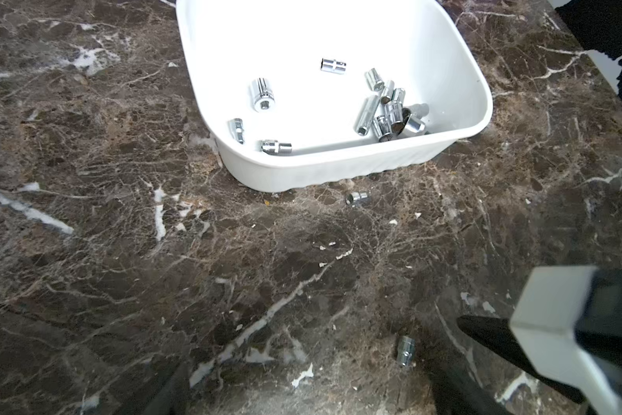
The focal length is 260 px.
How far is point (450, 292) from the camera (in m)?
0.235
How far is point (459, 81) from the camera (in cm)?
22.7
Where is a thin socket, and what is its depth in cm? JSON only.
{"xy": [372, 103], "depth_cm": 26.7}
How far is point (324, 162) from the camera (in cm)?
17.1
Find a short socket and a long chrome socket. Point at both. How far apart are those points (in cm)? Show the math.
Short socket: pixel (262, 90), depth ~ 24.7 cm
Long chrome socket: pixel (272, 144), depth ~ 22.5 cm
Offset in the image plane ~ 5.5 cm
Depth offset = 24.7 - 22.5 = 2.2 cm
Total distance = sqrt(offset in the image plane**2 + depth offset**2) = sqrt(5.5**2 + 2.2**2) = 5.9 cm
